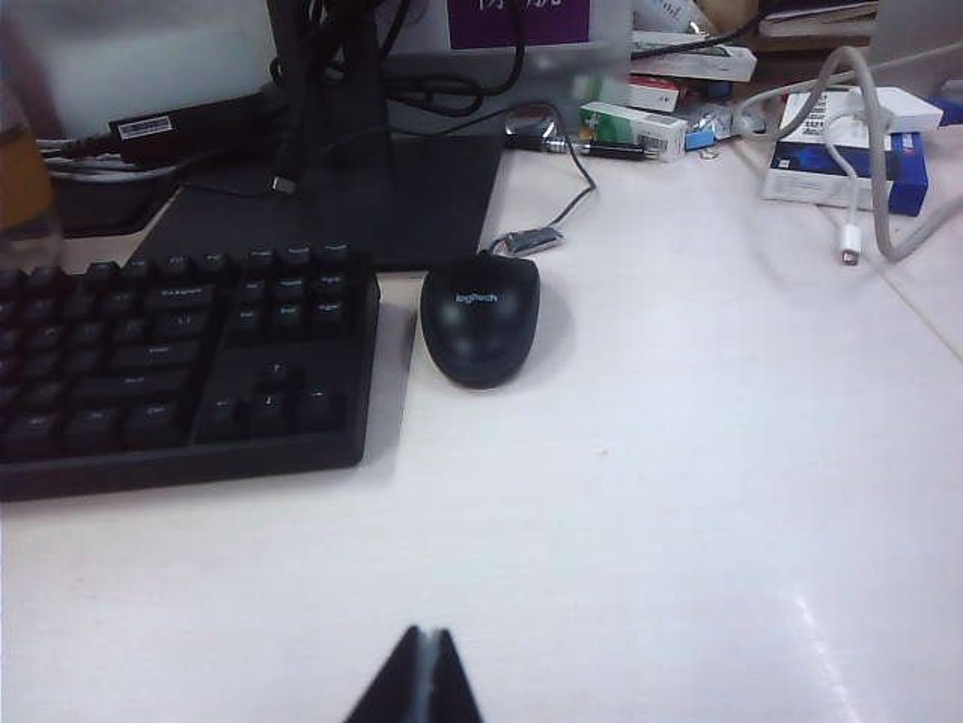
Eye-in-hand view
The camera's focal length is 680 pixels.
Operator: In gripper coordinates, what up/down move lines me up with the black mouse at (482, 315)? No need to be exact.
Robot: Down 58 mm
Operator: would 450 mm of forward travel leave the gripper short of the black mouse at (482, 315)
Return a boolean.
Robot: False
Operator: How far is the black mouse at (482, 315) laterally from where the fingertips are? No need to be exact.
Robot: Right 1 mm
